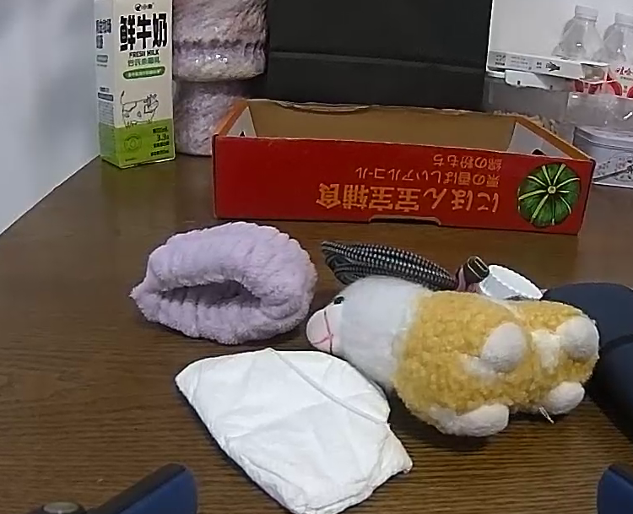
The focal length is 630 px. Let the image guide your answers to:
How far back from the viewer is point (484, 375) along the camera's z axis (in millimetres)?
237

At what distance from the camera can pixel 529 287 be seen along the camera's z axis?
1.169ft

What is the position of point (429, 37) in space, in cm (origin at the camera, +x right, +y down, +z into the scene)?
(12.3, -25.3, 68.3)

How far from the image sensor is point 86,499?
22.4cm

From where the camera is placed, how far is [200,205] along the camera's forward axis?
1.840 feet

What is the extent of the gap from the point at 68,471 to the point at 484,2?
0.637 meters

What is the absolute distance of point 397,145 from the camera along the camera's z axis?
49.6 cm

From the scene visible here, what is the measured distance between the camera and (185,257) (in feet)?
1.080

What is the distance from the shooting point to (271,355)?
0.297m

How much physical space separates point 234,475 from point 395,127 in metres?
0.541

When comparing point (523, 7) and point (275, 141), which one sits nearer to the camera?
point (275, 141)

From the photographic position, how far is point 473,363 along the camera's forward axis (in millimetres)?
237

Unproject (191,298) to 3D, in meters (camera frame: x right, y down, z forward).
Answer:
(-0.069, 0.022, 0.342)

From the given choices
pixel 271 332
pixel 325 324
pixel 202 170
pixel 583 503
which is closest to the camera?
pixel 583 503

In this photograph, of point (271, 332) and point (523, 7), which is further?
point (523, 7)

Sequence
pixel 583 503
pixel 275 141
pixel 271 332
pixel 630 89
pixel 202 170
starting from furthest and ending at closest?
pixel 630 89 → pixel 202 170 → pixel 275 141 → pixel 271 332 → pixel 583 503

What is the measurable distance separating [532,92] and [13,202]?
0.743 m

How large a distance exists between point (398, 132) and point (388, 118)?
0.82 inches

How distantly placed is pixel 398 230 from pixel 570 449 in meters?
0.280

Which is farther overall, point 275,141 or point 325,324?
point 275,141

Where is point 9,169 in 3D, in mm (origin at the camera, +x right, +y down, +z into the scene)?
(-461, -137, 858)

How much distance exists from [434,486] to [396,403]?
0.056 meters

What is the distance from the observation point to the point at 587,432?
0.267 metres
